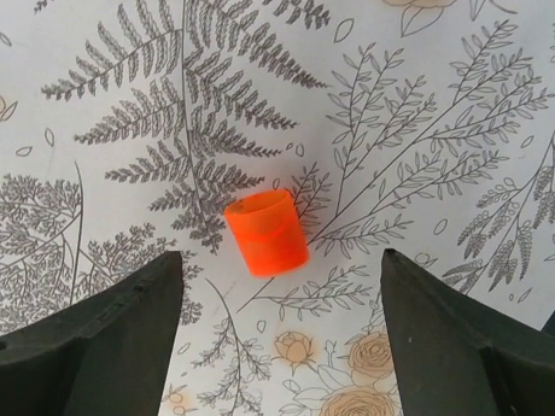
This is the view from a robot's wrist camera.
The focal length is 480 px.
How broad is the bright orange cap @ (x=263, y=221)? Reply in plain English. My estimate is 2.5 centimeters.
